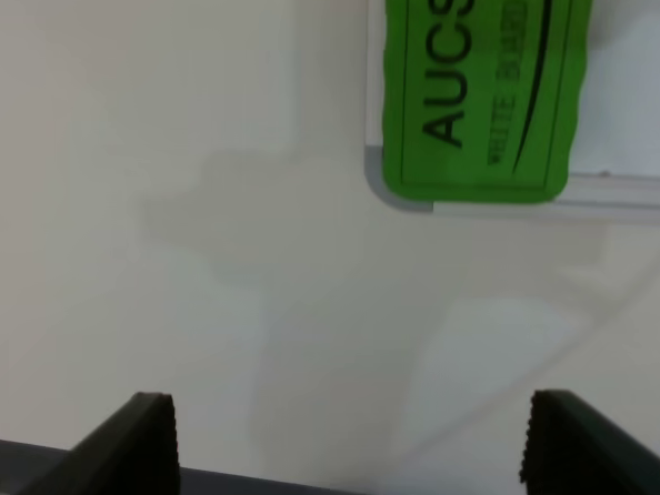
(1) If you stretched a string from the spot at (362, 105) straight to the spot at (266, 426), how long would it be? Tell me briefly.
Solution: approx 16.8 centimeters
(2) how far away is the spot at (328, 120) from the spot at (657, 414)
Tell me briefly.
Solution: About 18.5 centimeters apart.
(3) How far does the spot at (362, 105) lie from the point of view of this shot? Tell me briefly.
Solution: About 24.2 centimeters from the camera.
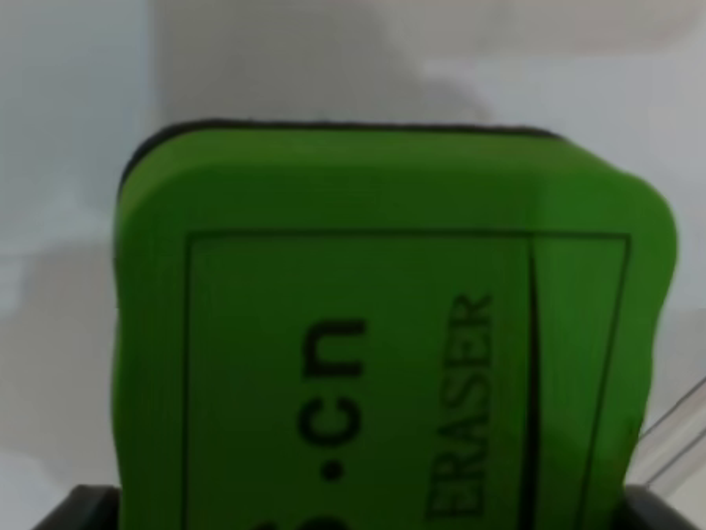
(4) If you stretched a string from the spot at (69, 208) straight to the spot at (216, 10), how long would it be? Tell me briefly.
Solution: approx 4.6 centimeters
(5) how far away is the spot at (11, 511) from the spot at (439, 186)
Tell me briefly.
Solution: About 15.3 centimeters apart.
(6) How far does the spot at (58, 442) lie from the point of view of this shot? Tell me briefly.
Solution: About 20.0 centimeters from the camera.
